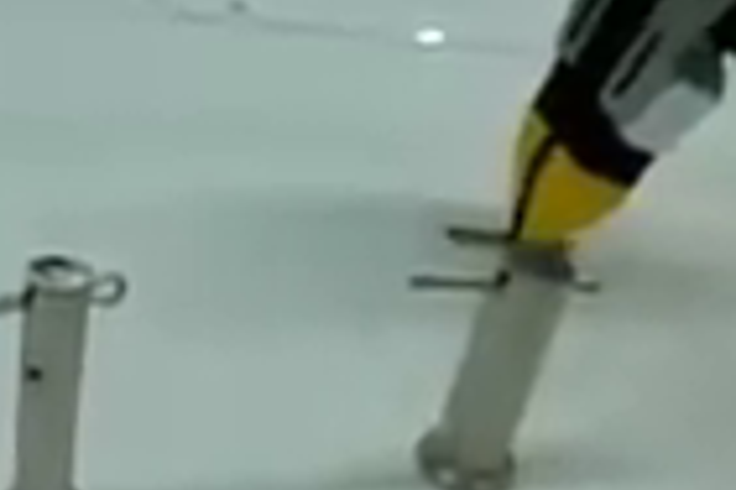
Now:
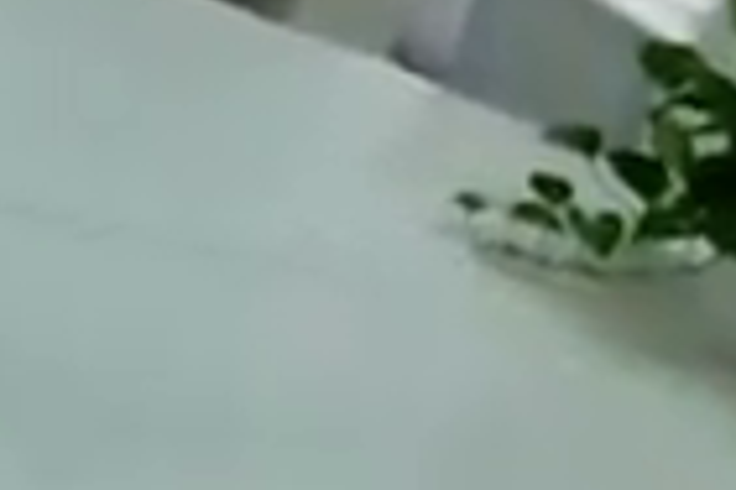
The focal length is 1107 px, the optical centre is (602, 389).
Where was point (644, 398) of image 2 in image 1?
out of view
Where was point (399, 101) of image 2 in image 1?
out of view
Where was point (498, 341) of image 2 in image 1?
out of view
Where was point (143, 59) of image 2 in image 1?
out of view
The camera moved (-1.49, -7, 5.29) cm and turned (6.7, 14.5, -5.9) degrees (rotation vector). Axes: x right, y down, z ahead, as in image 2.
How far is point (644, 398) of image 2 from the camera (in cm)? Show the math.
In image 1: out of view, so can't triangulate
Depth by eye ≈ 72.9 cm
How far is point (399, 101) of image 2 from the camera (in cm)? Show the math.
In image 1: out of view, so can't triangulate
Depth by eye ≈ 113.2 cm
